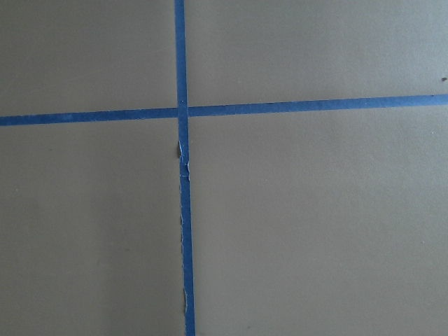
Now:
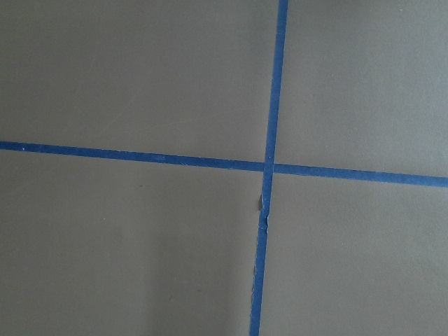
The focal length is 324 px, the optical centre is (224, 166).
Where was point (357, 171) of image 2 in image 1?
[273, 104]
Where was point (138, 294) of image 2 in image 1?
[64, 263]
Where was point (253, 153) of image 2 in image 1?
[164, 99]
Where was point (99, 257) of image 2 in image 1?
[17, 231]
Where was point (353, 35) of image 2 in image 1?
out of view
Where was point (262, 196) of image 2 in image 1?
[179, 143]
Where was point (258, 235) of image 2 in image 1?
[181, 184]
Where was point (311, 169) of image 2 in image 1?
[226, 107]
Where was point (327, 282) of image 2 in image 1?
[255, 221]
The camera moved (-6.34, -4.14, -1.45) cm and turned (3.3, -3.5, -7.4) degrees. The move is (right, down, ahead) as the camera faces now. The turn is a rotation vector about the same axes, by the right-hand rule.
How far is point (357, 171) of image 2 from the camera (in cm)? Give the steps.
In image 1: (273, 104)
Lens distortion: small
Corrected for the turn = (273, 104) rotated by (-3.3, 3.5, 7.4) degrees = (299, 131)
Disparity in x = 299 - 357 = -58 px
Pixels from centre = 299 - 224 = 75 px
Depth = (focal length * move right - pixels from centre * move ahead) / disparity = (324 * (-6.34) - 75 * (-1.45)) / (-58) = (-2054.16 - (-108.75)) / (-58) = -1945.41 / (-58) = 33.5 cm
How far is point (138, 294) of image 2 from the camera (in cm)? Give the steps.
In image 1: (64, 263)
Lens distortion: small
Corrected for the turn = (64, 263) rotated by (-3.3, 3.5, 7.4) degrees = (73, 260)
Disparity in x = 73 - 138 = -65 px
Pixels from centre = 73 - 224 = -151 px
Depth = (focal length * move right - pixels from centre * move ahead) / disparity = (324 * (-6.34) - (-151) * (-1.45)) / (-65) = (-2054.16 - 218.95) / (-65) = -2273.11 / (-65) = 35.0 cm
